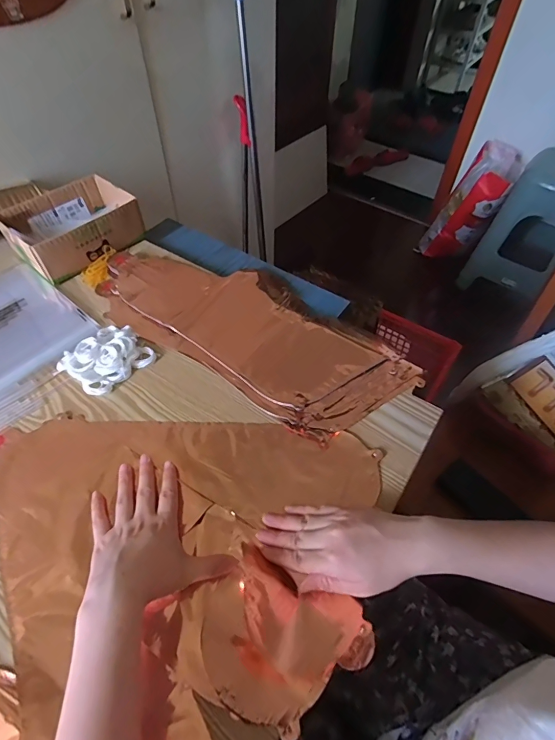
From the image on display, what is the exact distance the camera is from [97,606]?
30.8 centimetres

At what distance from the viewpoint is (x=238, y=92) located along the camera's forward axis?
3.329ft

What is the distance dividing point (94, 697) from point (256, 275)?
0.545m

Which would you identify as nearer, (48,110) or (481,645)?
(481,645)

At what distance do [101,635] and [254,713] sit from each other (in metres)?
0.138

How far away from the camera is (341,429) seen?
476mm

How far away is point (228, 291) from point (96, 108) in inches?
20.57

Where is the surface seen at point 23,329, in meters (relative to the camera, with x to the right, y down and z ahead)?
(-0.361, -0.057, 0.568)

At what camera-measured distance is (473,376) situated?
886 millimetres

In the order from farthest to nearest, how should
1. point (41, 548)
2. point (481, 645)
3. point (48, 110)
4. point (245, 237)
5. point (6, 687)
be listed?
point (245, 237) > point (48, 110) > point (481, 645) > point (41, 548) > point (6, 687)

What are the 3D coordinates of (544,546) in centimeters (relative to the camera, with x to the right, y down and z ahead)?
(24.3, 16.1, 36.4)

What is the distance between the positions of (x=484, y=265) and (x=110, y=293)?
66.98 inches

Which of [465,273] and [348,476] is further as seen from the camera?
[465,273]

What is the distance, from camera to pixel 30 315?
0.582m

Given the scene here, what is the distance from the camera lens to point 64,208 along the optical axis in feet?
2.256

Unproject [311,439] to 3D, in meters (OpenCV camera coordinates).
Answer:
(0.040, 0.082, 0.470)

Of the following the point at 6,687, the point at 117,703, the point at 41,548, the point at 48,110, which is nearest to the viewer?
the point at 117,703

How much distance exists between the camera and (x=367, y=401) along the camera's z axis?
501 millimetres

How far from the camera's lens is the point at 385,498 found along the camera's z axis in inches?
16.83

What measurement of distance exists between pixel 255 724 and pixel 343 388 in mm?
337

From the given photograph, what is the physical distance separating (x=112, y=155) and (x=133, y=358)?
0.595m

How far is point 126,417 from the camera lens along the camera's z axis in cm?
48.6
